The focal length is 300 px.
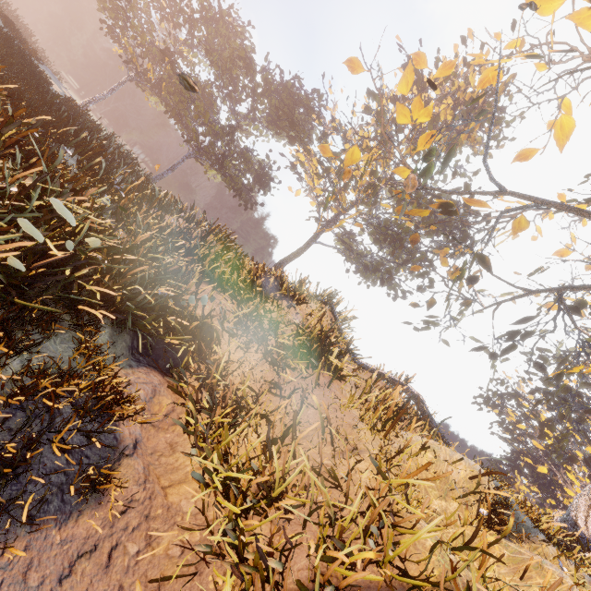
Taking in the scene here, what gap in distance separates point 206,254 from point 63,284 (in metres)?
6.65

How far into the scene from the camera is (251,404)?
716 centimetres

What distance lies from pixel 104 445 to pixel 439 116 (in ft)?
109

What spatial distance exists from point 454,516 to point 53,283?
9495 millimetres

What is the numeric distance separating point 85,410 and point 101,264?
3.22 meters

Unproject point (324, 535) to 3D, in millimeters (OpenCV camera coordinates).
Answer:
(423, 3484, 4297)

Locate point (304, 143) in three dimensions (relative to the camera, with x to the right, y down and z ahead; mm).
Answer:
(807, -13976, 27188)

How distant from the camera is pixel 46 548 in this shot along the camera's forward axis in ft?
11.1

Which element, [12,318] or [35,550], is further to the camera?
[12,318]

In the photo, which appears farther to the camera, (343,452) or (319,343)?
(319,343)

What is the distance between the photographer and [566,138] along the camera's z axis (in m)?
9.58

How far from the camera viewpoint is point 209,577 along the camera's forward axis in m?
4.09

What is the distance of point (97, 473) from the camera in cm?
398

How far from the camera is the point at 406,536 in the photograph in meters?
4.64

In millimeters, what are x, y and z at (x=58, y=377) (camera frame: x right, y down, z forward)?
(-3554, 1226, 4434)

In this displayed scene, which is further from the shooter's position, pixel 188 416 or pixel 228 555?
pixel 188 416

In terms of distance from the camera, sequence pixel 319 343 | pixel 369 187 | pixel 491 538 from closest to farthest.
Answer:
pixel 491 538, pixel 319 343, pixel 369 187

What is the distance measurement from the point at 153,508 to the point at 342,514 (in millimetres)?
2999

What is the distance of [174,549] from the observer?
4227mm

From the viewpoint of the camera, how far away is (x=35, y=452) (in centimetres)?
335

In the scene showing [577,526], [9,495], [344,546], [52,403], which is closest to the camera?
[9,495]

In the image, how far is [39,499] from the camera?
134 inches

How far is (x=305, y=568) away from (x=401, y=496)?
8.04ft
